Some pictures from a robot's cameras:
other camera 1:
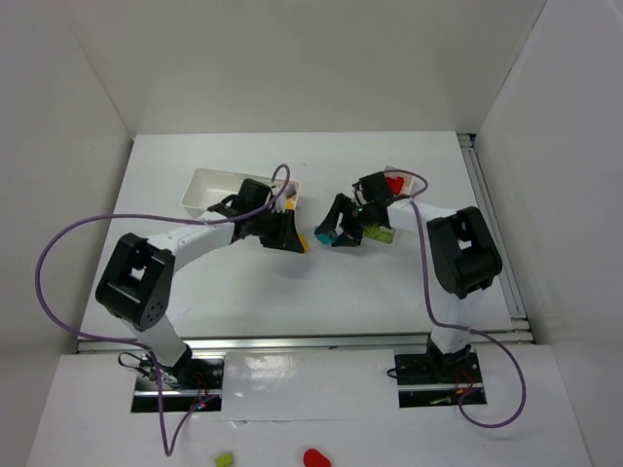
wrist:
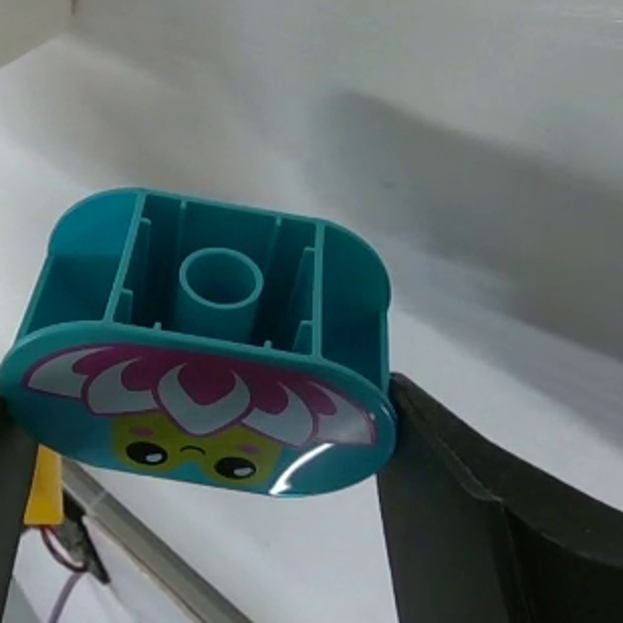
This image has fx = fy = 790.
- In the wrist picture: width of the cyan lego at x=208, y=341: 5.9 cm
